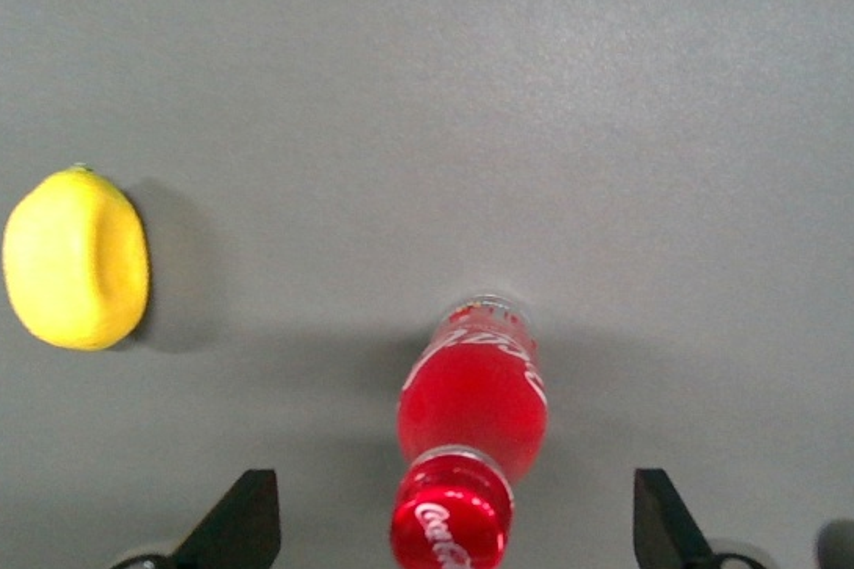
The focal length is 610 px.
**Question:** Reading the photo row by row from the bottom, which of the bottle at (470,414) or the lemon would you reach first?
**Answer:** The bottle

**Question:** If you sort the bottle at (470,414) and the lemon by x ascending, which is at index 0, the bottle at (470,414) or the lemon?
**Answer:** The lemon

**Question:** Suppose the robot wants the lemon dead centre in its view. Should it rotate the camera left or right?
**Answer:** Left

